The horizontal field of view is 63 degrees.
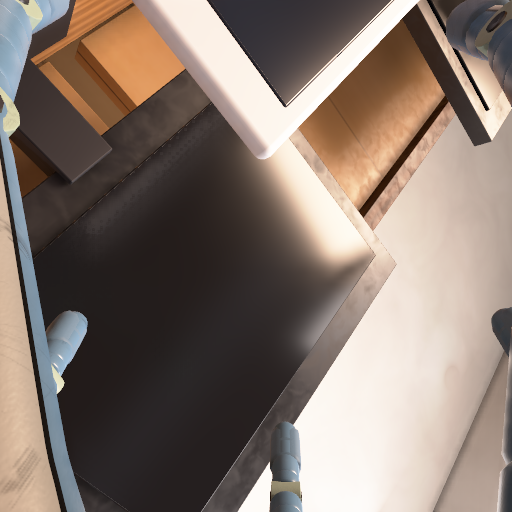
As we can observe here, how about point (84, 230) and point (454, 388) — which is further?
point (454, 388)

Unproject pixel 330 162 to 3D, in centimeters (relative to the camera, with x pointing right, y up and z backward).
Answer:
(15.6, 19.6, -88.3)

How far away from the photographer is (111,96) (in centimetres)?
70.3

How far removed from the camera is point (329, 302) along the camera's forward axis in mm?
619

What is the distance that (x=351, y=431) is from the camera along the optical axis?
177.5 cm

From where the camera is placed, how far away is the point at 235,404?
53.0 centimetres

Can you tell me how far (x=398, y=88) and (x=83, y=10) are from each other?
732 millimetres

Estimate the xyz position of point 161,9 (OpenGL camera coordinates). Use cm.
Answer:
(-4.7, 12.2, -20.9)

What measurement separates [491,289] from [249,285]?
89.12 inches

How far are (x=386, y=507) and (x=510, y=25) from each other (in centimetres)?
217.2

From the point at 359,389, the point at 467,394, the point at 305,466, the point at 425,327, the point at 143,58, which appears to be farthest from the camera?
the point at 467,394

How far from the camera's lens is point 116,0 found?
61.1 centimetres

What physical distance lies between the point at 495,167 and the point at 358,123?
1947 millimetres

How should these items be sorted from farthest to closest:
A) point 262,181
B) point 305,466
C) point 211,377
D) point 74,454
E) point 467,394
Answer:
point 467,394, point 305,466, point 262,181, point 211,377, point 74,454

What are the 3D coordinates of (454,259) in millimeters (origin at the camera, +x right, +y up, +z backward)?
(1043, -18, -2212)

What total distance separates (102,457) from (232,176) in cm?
35.8

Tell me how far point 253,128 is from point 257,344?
36.9 cm

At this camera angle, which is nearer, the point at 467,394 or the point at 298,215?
the point at 298,215

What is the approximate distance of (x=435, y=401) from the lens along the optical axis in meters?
2.066

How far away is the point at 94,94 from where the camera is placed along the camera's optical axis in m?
1.284

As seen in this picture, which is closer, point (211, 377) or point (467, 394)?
point (211, 377)

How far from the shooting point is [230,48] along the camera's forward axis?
228mm

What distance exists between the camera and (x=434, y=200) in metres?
2.155
